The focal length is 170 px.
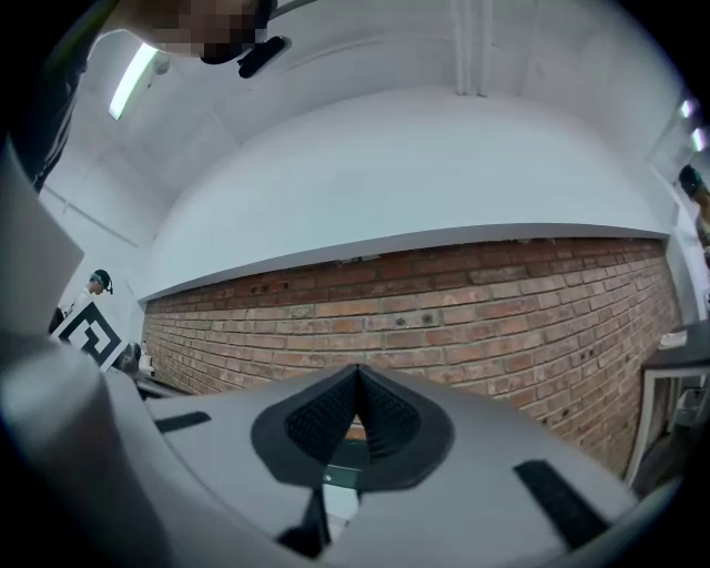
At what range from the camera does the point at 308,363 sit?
54.6 centimetres

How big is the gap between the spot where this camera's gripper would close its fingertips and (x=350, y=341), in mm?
455

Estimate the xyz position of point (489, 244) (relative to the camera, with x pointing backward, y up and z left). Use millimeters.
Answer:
(-516, 142, -485)

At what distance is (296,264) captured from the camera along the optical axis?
2.034 feet

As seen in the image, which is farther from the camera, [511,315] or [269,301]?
[269,301]

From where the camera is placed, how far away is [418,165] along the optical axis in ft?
1.718

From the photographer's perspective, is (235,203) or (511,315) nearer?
(511,315)

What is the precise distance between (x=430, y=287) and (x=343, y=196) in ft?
1.435

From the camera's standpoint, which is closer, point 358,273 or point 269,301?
point 358,273

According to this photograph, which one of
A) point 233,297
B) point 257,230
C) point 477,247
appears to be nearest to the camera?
point 477,247

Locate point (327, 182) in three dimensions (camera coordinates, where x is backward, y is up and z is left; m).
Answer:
(-0.610, 0.405, 0.120)

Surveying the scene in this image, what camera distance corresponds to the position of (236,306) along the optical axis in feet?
2.392

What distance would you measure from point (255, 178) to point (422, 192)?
3.118 feet

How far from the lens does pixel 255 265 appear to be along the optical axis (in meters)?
0.609

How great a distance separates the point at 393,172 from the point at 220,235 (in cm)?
89.6

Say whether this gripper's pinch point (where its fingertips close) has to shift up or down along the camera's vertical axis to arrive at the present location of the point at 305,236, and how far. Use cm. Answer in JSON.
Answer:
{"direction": "up", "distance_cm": 21.0}

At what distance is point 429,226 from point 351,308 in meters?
0.363

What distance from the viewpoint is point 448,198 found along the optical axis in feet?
1.484

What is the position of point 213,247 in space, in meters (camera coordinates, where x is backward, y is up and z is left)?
(-0.719, 0.187, 0.764)

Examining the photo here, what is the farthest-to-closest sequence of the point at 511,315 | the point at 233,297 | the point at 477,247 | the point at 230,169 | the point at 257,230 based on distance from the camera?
the point at 230,169
the point at 233,297
the point at 257,230
the point at 477,247
the point at 511,315

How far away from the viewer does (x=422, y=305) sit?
1.700 ft

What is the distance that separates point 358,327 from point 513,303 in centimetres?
52.8

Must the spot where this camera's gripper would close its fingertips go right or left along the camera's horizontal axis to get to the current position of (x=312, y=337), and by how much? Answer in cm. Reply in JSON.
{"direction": "left", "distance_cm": 15.6}

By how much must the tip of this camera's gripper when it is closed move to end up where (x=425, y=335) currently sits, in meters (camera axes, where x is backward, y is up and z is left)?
(-0.379, -0.109, -0.216)

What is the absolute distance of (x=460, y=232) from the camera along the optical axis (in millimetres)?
444

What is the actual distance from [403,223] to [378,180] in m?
0.218

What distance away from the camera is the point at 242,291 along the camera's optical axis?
2.462 feet
